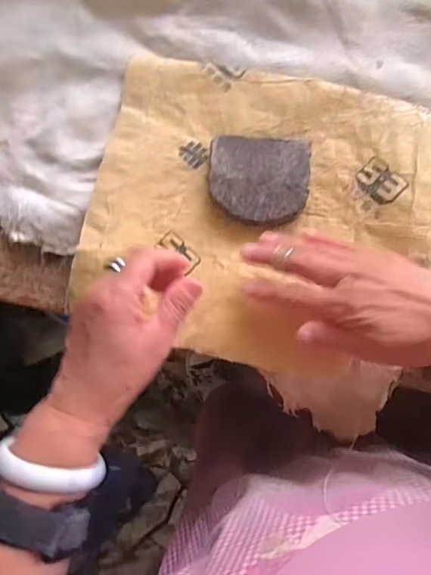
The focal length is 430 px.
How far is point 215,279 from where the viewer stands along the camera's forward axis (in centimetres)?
38.7

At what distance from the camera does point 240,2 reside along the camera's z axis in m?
0.418

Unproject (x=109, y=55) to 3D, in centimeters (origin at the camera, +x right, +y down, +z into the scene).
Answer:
(-10.7, -23.4, 43.7)

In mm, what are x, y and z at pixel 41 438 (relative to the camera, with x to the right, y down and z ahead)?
(-109, 95, 272)

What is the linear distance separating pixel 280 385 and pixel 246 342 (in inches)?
2.11

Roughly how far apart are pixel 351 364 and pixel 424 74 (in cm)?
26.6

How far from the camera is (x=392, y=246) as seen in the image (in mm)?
367

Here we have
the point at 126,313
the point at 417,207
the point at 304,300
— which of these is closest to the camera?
the point at 126,313

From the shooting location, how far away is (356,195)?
0.381 metres

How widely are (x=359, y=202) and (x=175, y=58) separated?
22.8cm

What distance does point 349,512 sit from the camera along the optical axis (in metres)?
0.264

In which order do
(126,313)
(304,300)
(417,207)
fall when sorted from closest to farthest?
(126,313), (304,300), (417,207)

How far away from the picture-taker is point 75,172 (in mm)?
422

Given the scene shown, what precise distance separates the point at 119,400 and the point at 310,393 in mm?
182

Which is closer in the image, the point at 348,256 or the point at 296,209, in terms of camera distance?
the point at 348,256

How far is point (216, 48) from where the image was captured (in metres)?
0.421

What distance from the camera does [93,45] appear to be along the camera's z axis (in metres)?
0.439

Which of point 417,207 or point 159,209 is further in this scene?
point 159,209

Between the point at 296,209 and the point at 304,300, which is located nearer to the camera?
the point at 304,300

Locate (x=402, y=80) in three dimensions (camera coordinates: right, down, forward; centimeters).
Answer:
(16.9, -18.6, 38.9)

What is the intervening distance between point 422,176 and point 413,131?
4.3 cm

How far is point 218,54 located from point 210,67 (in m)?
0.015

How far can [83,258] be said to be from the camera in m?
0.392
